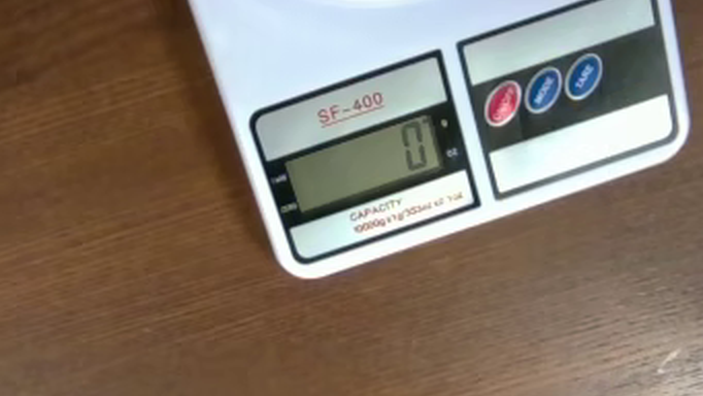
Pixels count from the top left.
How far is point column 238, row 234 from where the picture was taken?
A: 92 mm
B: 249 mm
C: 56 mm
D: 151 mm
B
Give me the range from the camera to point column 559, row 252.
A: 123 mm
B: 263 mm
C: 58 mm
B
I want to know how far point column 436, row 318 is from the camera.
A: 128 mm
B: 63 mm
C: 259 mm
D: 523 mm
C
Say the depth of point column 118, row 52.
A: 152 mm
B: 241 mm
B
From the camera, how far is point column 532, row 67?
A: 238 mm
B: 83 mm
C: 403 mm
D: 141 mm
A
Not the pixel distance, the real one: how far is point column 238, row 234 from point column 436, row 318?
A: 42 mm
B: 82 mm
B
